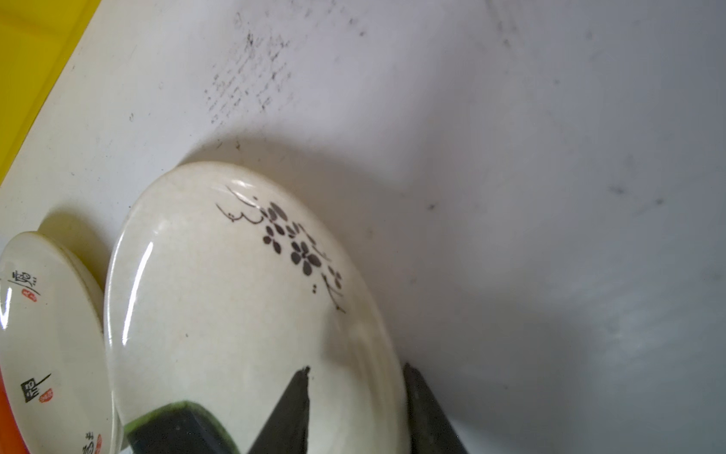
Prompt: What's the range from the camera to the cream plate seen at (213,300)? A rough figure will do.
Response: 115 millimetres

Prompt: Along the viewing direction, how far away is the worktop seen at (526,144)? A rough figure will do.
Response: 76 millimetres

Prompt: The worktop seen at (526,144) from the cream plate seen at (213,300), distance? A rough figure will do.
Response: 119 millimetres

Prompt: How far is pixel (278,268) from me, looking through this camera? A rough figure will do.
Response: 99 millimetres

